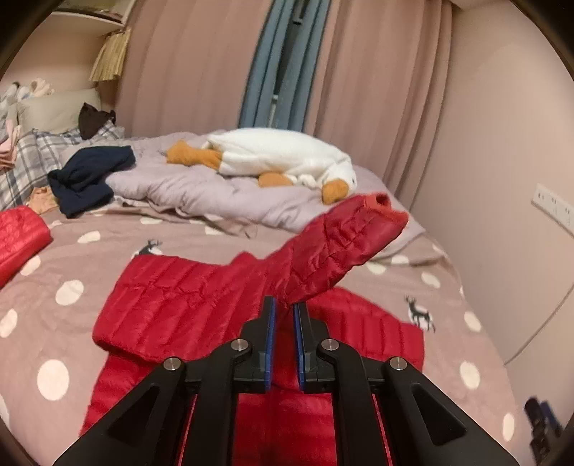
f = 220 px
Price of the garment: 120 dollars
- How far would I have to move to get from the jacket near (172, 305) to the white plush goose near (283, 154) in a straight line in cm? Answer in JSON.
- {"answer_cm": 59}
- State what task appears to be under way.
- Folding a red garment
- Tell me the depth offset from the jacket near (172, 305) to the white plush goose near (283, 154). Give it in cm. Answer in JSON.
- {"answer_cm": 45}
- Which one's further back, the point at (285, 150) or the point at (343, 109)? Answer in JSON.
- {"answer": "point at (343, 109)"}
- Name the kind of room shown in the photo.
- It looks like a bedroom.
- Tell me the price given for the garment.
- The garment's price is 120 dollars.
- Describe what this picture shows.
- A gripper reaches over a bed with a spotted sheet, where a red quilted garment is spread out with part of it raised, and a white and orange plush toy lies on a rumpled quilt behind it.
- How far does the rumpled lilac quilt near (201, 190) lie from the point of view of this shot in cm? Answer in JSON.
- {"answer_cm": 52}
